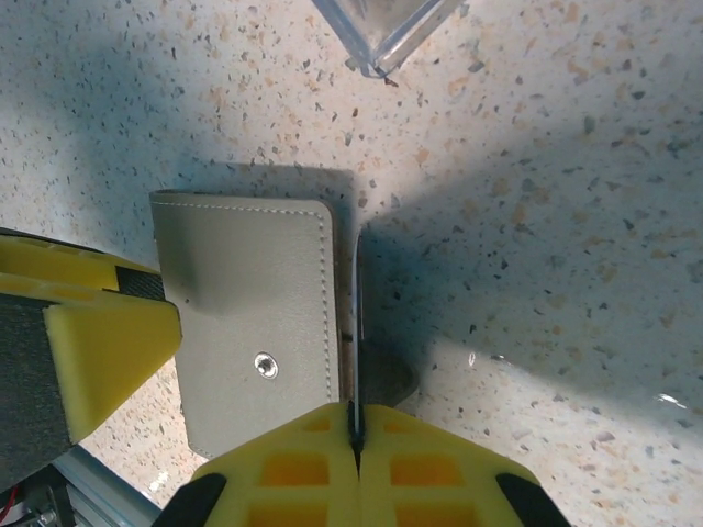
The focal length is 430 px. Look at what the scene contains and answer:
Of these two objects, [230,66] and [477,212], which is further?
[230,66]

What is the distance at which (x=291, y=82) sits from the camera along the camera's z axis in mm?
119

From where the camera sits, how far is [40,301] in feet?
0.319

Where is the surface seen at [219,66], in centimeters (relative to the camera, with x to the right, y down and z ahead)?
(-4.1, -6.2, 13.2)

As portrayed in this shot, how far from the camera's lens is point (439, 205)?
0.105 metres

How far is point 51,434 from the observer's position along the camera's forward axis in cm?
10.1

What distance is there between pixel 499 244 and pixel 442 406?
50 mm

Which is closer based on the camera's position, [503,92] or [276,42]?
[503,92]

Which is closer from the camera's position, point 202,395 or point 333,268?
point 333,268

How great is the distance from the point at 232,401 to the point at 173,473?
11.3 cm

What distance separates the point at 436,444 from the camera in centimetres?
7.1

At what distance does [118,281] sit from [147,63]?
0.080 metres

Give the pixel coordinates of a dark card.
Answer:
(357, 331)

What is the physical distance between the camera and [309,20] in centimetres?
11.1

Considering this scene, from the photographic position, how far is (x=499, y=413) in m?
0.111

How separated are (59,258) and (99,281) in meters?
0.015

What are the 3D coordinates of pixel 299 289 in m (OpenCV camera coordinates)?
(-0.015, 0.006, 0.121)

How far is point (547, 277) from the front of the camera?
95mm
